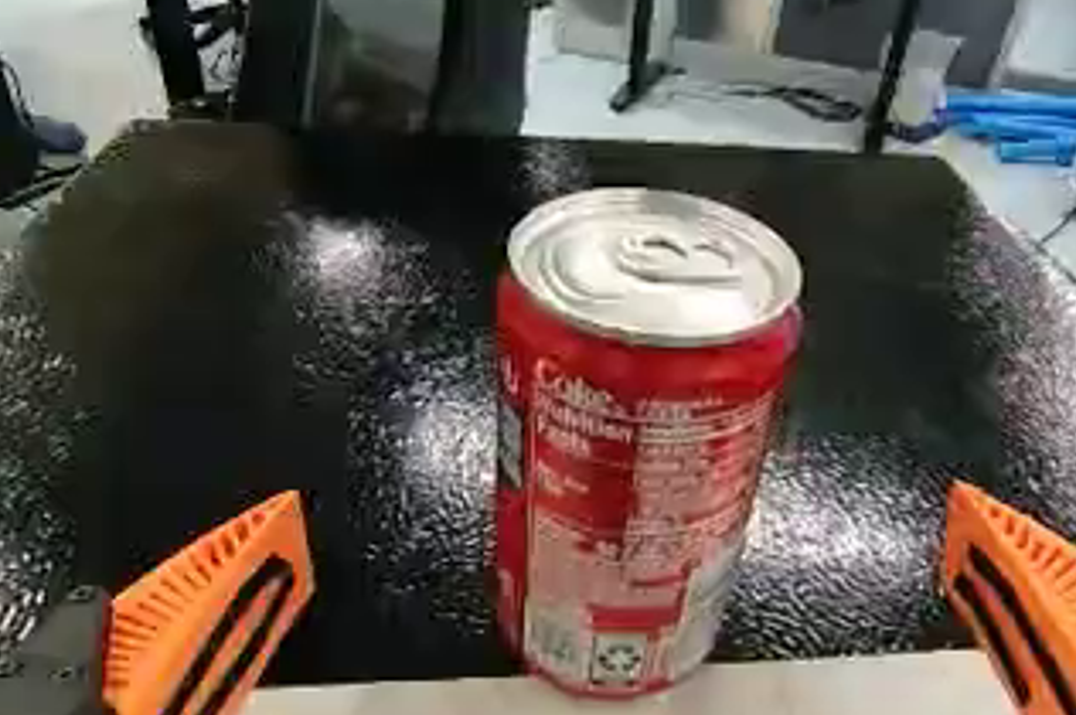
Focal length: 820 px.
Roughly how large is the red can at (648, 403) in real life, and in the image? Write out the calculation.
Actual size ≈ 11.1 cm
Edge pixels: (648, 192), (648, 689)
Size in the image = 689 - 192 = 497 px
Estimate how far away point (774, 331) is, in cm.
14.5
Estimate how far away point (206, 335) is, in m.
0.294
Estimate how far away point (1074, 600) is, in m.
0.139
